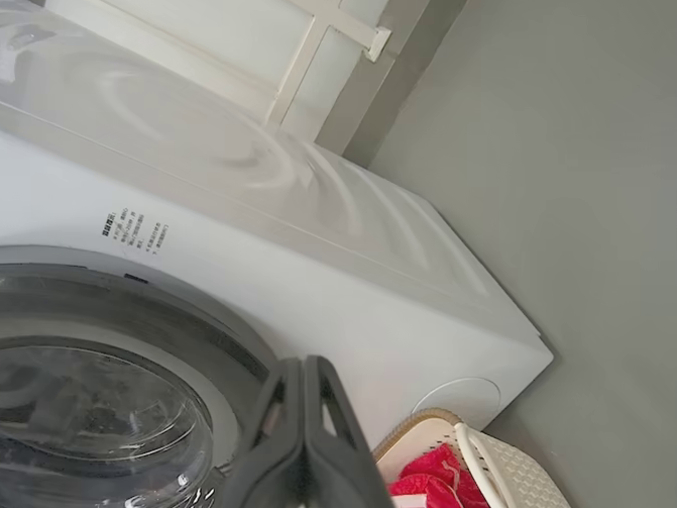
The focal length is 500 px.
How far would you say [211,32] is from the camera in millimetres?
1284

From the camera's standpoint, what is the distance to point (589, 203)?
0.66 meters

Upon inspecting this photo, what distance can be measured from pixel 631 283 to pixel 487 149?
1.304 ft

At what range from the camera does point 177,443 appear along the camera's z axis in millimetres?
577

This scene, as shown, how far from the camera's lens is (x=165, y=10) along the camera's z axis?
4.076 feet

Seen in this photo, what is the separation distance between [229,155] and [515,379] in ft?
1.37

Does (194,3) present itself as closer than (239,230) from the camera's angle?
No

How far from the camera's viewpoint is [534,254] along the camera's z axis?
70.8 centimetres

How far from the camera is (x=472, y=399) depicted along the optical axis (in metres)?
0.58

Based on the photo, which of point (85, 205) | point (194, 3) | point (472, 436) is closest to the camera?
point (85, 205)

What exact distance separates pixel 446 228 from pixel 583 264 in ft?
0.81

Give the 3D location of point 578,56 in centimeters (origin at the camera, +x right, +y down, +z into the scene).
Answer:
(34.1, -28.0, 78.9)

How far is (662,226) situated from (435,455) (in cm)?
34.7

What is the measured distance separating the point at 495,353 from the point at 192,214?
0.36 metres

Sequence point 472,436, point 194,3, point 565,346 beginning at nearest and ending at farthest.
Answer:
point 472,436, point 565,346, point 194,3

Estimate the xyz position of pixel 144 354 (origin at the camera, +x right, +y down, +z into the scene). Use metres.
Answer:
(-0.181, 0.092, 0.438)

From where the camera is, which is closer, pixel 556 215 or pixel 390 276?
pixel 390 276

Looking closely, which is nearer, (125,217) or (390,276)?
(125,217)

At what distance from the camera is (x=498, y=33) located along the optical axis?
1.02 meters

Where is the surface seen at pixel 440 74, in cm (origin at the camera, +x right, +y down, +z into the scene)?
(21.4, -38.2, 116.1)

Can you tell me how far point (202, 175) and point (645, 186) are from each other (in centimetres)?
48.7

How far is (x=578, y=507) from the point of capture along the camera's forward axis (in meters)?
0.50

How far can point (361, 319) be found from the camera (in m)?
0.49
